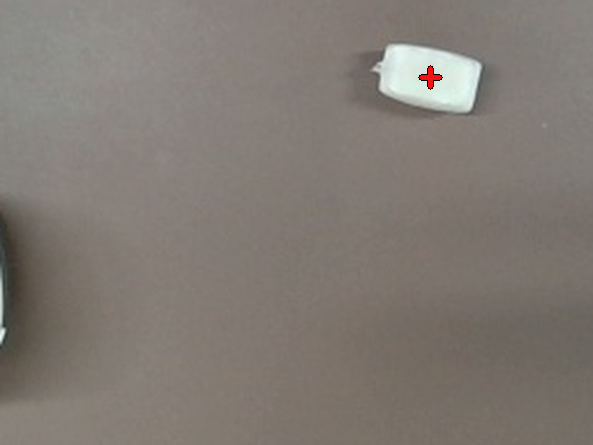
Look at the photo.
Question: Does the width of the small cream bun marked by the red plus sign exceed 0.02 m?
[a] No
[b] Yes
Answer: [b] Yes

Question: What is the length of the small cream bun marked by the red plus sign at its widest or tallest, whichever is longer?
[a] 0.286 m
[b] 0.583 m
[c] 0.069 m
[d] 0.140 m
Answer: [c] 0.069 m

